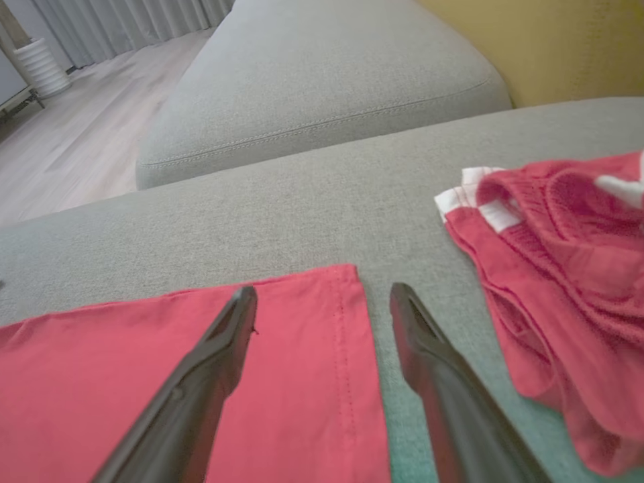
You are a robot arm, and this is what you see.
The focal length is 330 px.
Q1. Looking at this photo, would you say pixel <16, 70> is nearer to the camera than the wood floor at <55, 154>?
A1. No.

Q2. What's the straight distance from pixel <445, 23> over to the wood floor at <55, 154>? (in millimeters) No need to be exact. Reply in plain English.
A2. Somewhere around 1841 millimeters.

Q3. Pixel <129, 360> — depth? (in millimeters) No need to be exact. Reply in plain English.
A3. I'd say 162 millimeters.

Q4. Could you figure out which of pixel <428, 43> and pixel <457, 197> is farther away? Reply in plain English.
A4. It would be pixel <428, 43>.

Q5. Which would the camera see as farther away: pixel <41, 414> or pixel <445, 23>? Reply in plain English.
A5. It would be pixel <445, 23>.

Q6. Work out how far pixel <122, 89> is from the camera's viewpoint. (in millimeters) No need to be exact. Reply in plain English.
A6. 2220 millimeters.

